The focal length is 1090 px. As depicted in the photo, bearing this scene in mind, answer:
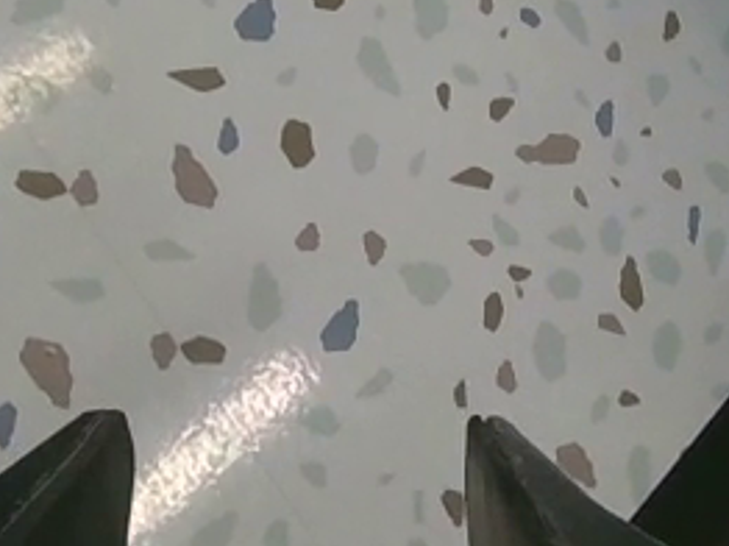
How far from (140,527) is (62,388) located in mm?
44

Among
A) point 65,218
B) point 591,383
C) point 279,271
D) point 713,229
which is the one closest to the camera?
point 65,218

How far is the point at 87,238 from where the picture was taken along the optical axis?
0.307 metres

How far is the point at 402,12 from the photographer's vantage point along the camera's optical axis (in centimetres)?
38.0

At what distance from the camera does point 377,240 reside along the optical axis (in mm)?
358

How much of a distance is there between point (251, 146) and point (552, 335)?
0.130 meters

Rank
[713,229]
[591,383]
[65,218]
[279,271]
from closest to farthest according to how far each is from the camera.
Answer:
[65,218]
[279,271]
[591,383]
[713,229]

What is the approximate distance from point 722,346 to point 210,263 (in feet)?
0.723

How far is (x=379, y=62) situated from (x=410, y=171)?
0.039m

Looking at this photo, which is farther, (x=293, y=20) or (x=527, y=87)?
(x=527, y=87)

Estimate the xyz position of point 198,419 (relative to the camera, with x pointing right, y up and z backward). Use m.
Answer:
(-0.048, -0.042, -0.316)

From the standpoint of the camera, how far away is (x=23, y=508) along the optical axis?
4.12 inches

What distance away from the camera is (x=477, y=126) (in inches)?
15.30

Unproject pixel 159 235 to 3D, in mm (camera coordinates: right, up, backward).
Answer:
(-60, 11, -319)

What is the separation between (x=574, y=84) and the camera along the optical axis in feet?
1.370

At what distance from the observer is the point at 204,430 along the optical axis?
1.038ft

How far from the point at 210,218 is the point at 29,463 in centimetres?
21.1

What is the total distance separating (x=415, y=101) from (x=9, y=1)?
139 mm

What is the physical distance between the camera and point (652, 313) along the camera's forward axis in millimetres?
417

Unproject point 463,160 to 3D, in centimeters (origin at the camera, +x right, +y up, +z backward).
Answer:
(3.5, 4.0, -38.3)

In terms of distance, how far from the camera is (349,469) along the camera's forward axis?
0.339 m

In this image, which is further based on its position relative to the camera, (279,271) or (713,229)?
(713,229)

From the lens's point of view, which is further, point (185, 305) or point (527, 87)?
point (527, 87)
